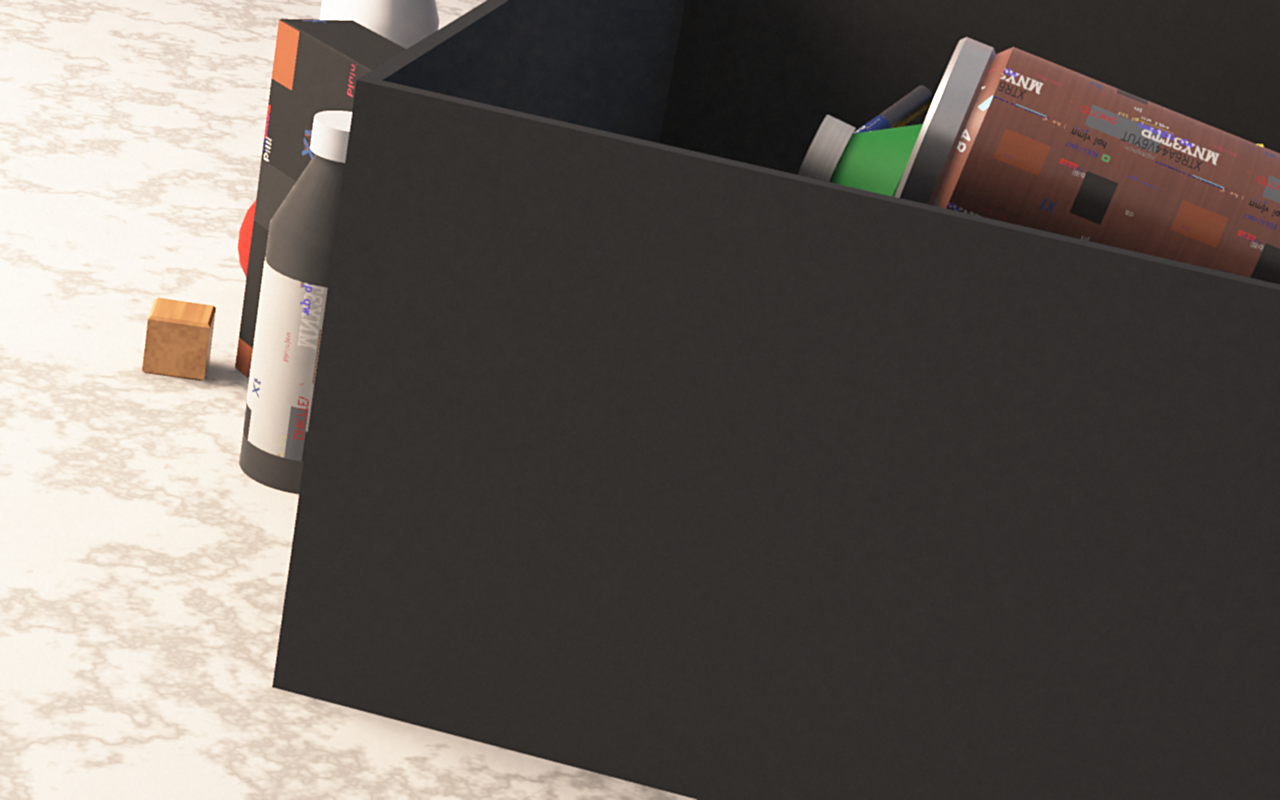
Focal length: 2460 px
The breadth of the cube @ (178, 339) is about 1.2 in.
Looking at the jar @ (1093, 165) and the battery @ (901, 111), the one further back is the battery.
